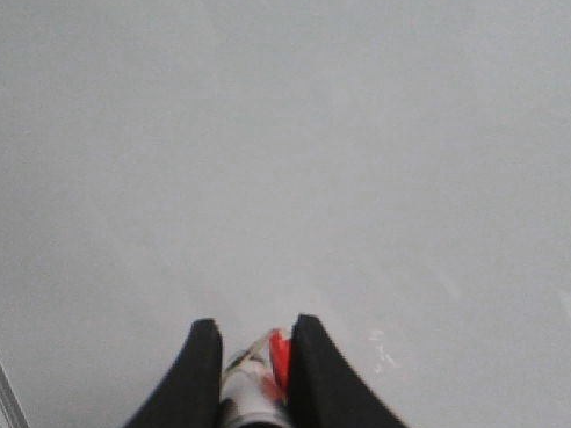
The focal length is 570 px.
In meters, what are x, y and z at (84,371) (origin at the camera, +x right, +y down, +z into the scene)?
(-0.086, 0.068, 0.242)

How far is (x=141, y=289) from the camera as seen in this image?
238 millimetres

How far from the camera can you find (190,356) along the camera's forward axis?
0.096m

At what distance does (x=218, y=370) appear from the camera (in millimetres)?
92

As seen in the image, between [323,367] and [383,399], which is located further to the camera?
[383,399]

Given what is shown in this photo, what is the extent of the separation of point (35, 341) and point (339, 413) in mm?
215

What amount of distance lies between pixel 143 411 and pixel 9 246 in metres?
0.222

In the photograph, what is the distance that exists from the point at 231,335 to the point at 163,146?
0.089 m

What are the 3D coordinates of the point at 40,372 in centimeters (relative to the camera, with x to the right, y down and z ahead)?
(-10.9, 7.1, 25.1)

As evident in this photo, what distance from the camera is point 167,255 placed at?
0.782 ft

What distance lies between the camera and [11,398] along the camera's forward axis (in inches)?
10.00

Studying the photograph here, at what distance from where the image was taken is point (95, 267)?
0.248 metres

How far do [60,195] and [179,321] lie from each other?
0.088m

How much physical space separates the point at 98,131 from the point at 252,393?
0.654ft

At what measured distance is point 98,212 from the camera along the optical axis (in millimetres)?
253

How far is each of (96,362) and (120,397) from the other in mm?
18

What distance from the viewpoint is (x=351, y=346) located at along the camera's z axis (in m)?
0.216

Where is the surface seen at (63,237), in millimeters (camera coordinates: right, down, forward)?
(-103, 11, 259)

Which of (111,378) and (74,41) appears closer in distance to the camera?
(111,378)

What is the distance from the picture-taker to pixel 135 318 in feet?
0.777

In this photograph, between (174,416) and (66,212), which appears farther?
(66,212)

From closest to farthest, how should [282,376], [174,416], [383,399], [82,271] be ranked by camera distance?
[174,416]
[282,376]
[383,399]
[82,271]

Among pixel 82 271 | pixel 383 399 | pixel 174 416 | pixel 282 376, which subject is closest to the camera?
pixel 174 416
